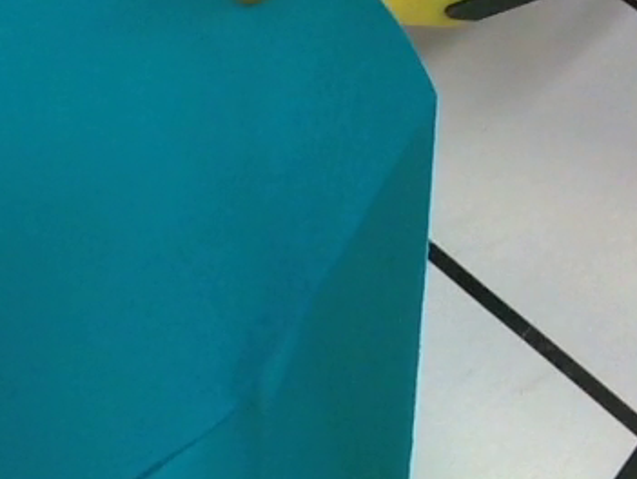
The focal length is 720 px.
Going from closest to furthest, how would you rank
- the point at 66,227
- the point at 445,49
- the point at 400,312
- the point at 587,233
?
the point at 400,312
the point at 66,227
the point at 587,233
the point at 445,49

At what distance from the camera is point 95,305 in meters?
0.121

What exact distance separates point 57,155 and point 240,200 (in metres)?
0.036

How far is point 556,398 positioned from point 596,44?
0.097 m

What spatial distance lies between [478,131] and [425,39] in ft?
0.093

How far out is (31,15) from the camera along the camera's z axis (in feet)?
0.488

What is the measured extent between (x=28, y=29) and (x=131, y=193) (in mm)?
45

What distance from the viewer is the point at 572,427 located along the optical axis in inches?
5.03

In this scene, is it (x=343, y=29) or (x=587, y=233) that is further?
(x=587, y=233)

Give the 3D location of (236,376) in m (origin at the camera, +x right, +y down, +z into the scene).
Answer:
(-0.013, 0.023, 0.116)

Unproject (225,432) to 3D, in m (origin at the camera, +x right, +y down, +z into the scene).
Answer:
(-0.015, 0.031, 0.112)

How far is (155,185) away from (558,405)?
8.3 centimetres

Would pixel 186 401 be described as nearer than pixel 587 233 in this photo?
Yes

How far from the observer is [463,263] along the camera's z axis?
0.469ft

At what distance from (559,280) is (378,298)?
0.175 ft

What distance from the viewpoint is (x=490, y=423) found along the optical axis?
126 millimetres

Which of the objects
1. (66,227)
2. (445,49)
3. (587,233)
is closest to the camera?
(66,227)

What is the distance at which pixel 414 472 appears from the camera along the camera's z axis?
119 mm

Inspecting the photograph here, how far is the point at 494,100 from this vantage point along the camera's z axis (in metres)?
0.168

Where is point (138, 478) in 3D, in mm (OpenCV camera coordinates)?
(-28, 37, 108)

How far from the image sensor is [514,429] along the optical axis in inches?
4.96

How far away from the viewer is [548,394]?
131 mm

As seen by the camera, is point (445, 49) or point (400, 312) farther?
point (445, 49)
